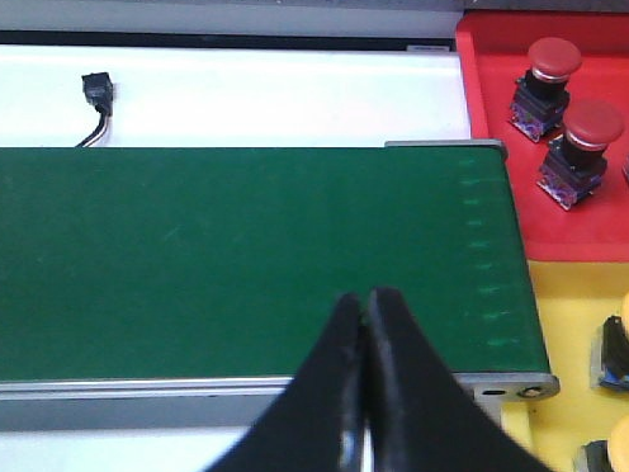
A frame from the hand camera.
[request] Tell me how far the end effector's fingertips are from the red-capped button at 554,57. I need it in inches. No need to be exact.
[reply] 15 inches.
[request] Tell me how far the end effector's fingertips are from the red button at 594,123. I need it in inches. No need to be exact.
[reply] 13 inches.
